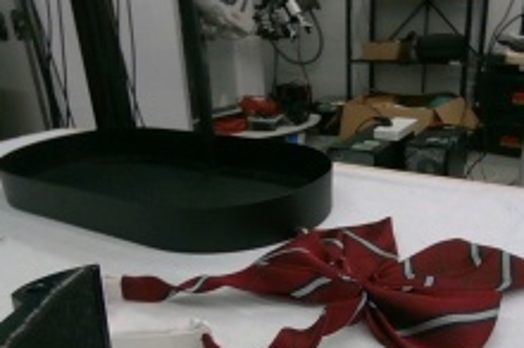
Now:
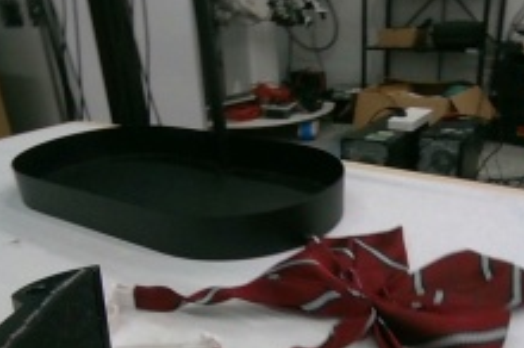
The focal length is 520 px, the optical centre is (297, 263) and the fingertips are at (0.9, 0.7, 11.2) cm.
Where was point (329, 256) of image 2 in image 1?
[319, 245]
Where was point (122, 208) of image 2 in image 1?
[110, 203]
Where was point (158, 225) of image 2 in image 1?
[146, 220]
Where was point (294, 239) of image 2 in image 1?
[283, 233]
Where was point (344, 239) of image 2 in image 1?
[333, 230]
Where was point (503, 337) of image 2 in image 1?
[495, 317]
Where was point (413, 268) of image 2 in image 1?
[402, 256]
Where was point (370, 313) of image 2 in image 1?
[361, 297]
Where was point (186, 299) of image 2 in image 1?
[176, 287]
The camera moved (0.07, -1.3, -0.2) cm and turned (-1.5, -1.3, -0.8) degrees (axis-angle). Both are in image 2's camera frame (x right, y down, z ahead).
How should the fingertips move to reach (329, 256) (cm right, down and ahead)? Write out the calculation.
Same point in image 1: (319, 245)
Lens distortion: small
Without the rotation = (319, 245) rotated by (1.5, 1.3, 0.8) degrees = (331, 232)
Shift in y = 232 - 256 = -24 px
Pixels from centre = 232 - 263 = -31 px
Depth = (focal length * move down - pixels from centre * move ahead) / shift = (520 * (-1.3) - (-31) * (-0.2)) / (-24) = (-676 - 6.2) / (-24) = -682.2 / (-24) = 28.4 cm
Right of the camera = (x - centre x) * depth / focal length = (329 - 297) * 28.4 / 520 = 1.7 cm
Down from the camera = (y - centre y) * depth / focal length = (256 - 263) * 28.4 / 520 = -0.4 cm
Offset = (right, down, depth) - fingertips = (1.7, -0.4, 28.4) - (0.9, 0.7, 11.2) = (0.8, -1.1, 17.2) cm
Between the fingers? no
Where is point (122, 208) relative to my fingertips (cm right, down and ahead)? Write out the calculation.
Same point in image 1: (110, 203)
Lens distortion: small
Without the rotation = (110, 203) rotated by (1.5, 1.3, 0.8) degrees = (124, 187)
Shift in y = 187 - 208 = -21 px
Pixels from centre = 187 - 263 = -76 px
Depth = (focal length * move down - pixels from centre * move ahead) / shift = (520 * (-1.3) - (-76) * (-0.2)) / (-21) = (-676 - 15.2) / (-21) = -691.2 / (-21) = 32.9 cm
Right of the camera = (x - centre x) * depth / focal length = (122 - 297) * 32.9 / 520 = -11.1 cm
Down from the camera = (y - centre y) * depth / focal length = (208 - 263) * 32.9 / 520 = -3.5 cm
Offset = (right, down, depth) - fingertips = (-11.1, -3.5, 32.9) - (0.9, 0.7, 11.2) = (-12.0, -4.2, 21.7) cm
Between the fingers? no
